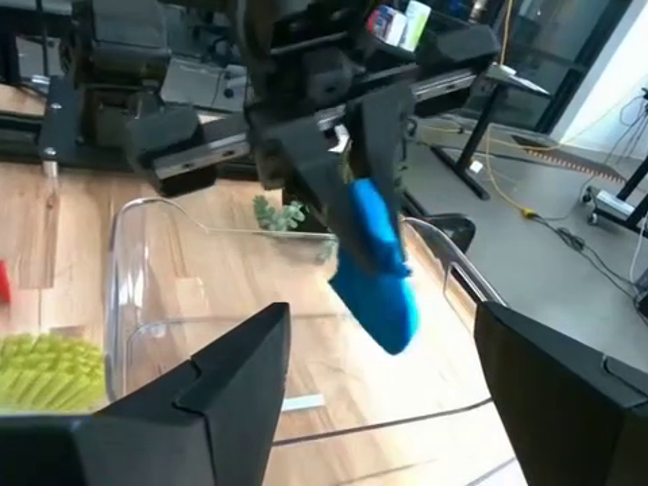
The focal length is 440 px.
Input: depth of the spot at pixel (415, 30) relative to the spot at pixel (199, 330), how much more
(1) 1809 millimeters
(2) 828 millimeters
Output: 1
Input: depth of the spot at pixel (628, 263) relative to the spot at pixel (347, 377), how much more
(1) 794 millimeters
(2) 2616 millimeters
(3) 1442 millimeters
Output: 2
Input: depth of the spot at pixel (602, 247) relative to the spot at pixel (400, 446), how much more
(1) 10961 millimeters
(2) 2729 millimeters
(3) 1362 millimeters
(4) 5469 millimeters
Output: 2
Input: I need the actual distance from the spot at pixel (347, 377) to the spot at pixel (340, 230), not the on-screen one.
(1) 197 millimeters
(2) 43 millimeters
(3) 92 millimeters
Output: 1
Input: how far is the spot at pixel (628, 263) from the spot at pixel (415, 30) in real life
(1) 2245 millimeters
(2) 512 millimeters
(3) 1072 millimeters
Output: 1
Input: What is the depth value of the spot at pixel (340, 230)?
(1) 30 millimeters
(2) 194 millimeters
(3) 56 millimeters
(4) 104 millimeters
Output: 2
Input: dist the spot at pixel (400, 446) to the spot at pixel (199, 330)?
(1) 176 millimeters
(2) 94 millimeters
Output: 1
